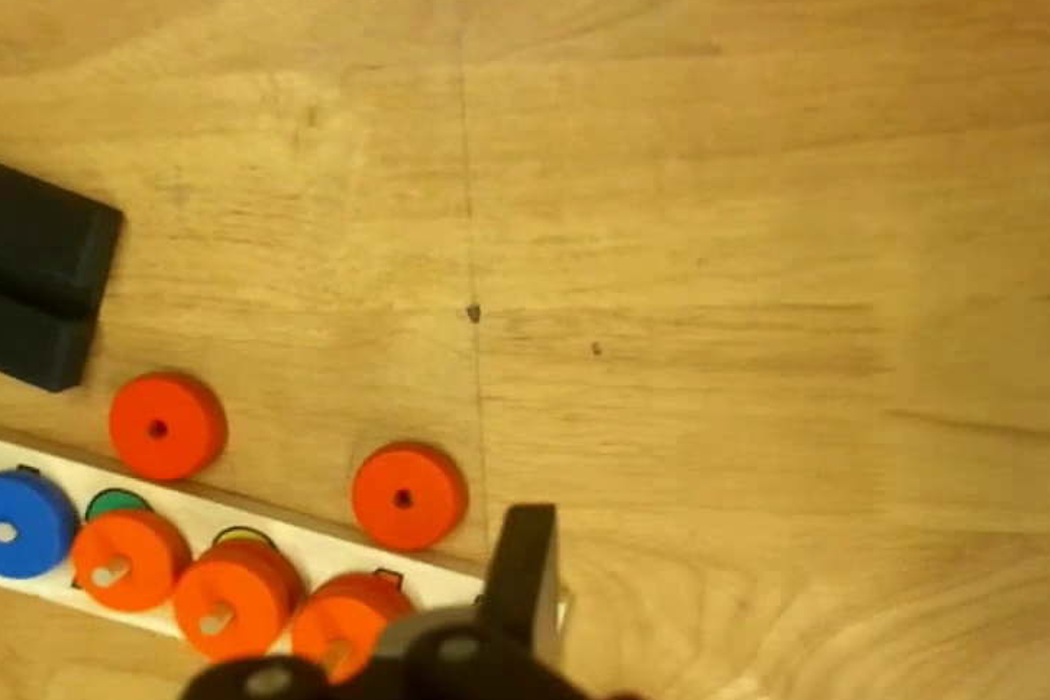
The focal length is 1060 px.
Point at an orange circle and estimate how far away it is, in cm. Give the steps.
Pixel: (406, 486)
Endpoints: (369, 456), (447, 534)
Size in pixels = √((447 − 369)² + (534 − 456)²) = 110 px
Real size ≈ 3.7 cm
Distance from the camera = focal length × real size ÷ size in pixels = 1060 × 3.7 ÷ 110 = 35.7 cm
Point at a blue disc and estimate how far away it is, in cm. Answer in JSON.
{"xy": [21, 518], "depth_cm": 35.6}
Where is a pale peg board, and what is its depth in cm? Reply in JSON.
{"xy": [207, 510], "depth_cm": 36.6}
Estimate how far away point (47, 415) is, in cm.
37.4
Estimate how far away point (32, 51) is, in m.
0.346
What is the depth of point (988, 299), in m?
0.338
